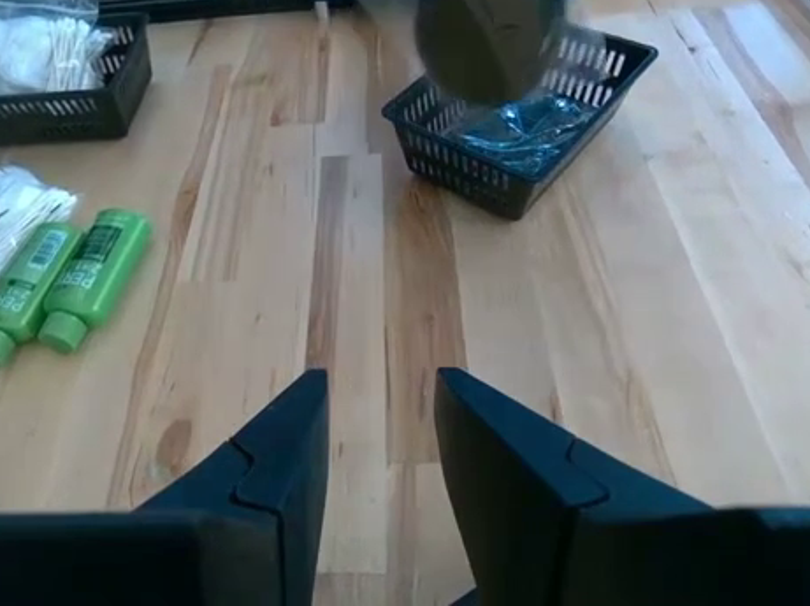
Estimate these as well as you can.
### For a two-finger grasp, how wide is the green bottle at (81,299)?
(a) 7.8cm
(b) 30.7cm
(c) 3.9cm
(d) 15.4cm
c

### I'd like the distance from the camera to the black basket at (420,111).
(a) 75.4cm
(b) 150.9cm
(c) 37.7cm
c

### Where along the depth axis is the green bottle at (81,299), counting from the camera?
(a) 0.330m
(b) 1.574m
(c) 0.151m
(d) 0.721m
a

